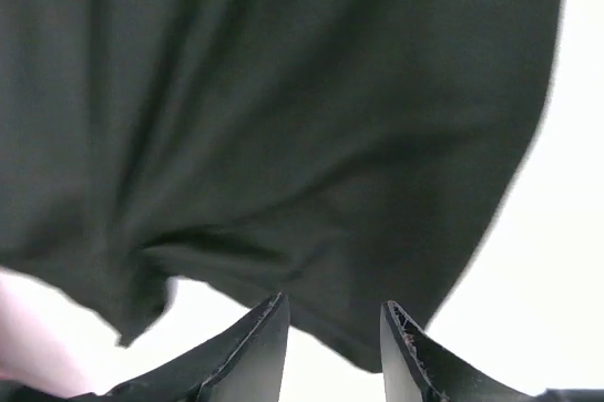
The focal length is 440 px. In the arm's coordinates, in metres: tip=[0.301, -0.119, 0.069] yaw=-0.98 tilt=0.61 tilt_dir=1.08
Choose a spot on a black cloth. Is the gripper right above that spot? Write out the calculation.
Black cloth: at (320, 146)
Going straight down, the gripper lands at: (377, 256)
Error right in the image ≈ -0.027 m
Error up in the image ≈ 0.048 m
Image right, in the arm's axes = (cos(yaw), sin(yaw)) = (cos(-0.98), sin(-0.98)) = (0.557, -0.830)
Image up, in the arm's axes = (-sin(yaw), cos(yaw)) = (0.830, 0.557)
Move = error right × image right + error up × image up = -0.027 × (0.557, -0.830) + 0.048 × (0.830, 0.557) = (0.025, 0.049) m
Goal = tip + move = (0.301, -0.119) + (0.025, 0.049) = (0.326, -0.070) m
Distance to move = √(0.025² + 0.049²) = 0.055 m
Lined up (within 0.02 m)? 0.055 ≥ 0.02, so no
